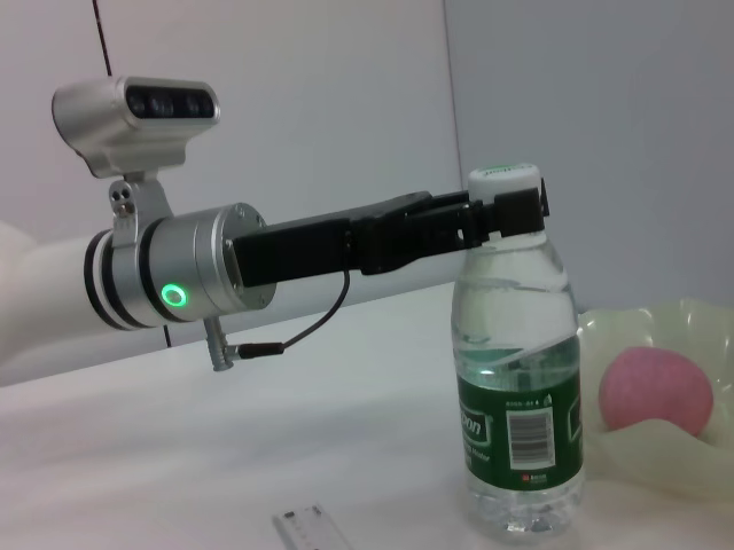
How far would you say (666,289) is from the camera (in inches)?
23.77

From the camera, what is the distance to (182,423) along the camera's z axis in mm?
536

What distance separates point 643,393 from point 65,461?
15.44 inches

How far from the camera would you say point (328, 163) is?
79.7 centimetres

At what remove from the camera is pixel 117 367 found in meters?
0.680

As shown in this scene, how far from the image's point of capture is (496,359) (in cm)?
32.9

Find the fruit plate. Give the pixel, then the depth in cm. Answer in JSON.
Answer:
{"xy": [688, 332], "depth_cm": 50.5}

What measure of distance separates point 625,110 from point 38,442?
54.7 cm

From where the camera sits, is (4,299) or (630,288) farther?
(630,288)

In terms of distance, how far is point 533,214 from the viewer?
12.32 inches

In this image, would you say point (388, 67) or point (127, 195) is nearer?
point (127, 195)

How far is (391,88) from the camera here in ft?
2.650

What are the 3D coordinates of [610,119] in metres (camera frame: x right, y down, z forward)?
(0.209, -0.139, 0.620)

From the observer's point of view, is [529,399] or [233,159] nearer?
[529,399]

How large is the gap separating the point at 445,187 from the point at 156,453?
0.497 metres

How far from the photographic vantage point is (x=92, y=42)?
67.9cm

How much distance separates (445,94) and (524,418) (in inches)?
22.80

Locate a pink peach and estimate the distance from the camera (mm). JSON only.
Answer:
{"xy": [654, 391], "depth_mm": 412}

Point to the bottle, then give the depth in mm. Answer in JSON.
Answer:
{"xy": [516, 379], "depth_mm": 328}

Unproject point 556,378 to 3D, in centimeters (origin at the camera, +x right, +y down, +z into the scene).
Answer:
(8.6, 4.8, 33.1)
